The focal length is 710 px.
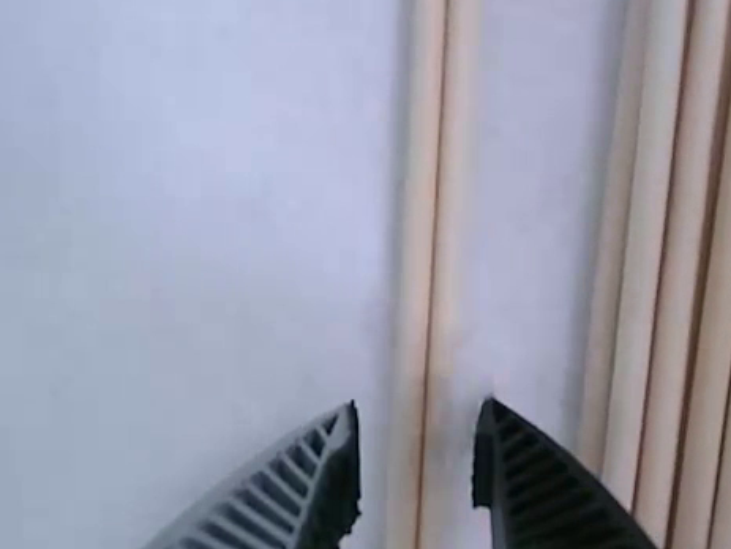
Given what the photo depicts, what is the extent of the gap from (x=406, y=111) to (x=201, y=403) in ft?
0.229

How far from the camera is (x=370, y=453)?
141 mm

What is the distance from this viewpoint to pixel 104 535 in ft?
0.477

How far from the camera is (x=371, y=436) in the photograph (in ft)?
0.462

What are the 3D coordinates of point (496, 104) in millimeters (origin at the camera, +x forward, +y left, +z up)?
(134, -25, 32)

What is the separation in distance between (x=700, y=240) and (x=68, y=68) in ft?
0.409

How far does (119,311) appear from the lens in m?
0.144

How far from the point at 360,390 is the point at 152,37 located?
0.079 m

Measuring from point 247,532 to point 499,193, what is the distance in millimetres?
76

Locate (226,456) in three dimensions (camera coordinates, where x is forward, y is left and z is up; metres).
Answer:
(0.143, 0.028, -0.036)

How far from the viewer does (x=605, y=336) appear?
0.436ft

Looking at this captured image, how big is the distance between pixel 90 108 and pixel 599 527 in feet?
0.387

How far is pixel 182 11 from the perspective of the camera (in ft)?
0.459

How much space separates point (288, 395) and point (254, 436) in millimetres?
11

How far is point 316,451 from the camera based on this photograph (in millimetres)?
118

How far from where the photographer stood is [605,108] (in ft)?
0.434

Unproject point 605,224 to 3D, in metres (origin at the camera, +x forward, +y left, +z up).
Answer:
(0.133, -0.045, 0.009)

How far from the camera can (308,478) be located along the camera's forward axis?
107 mm
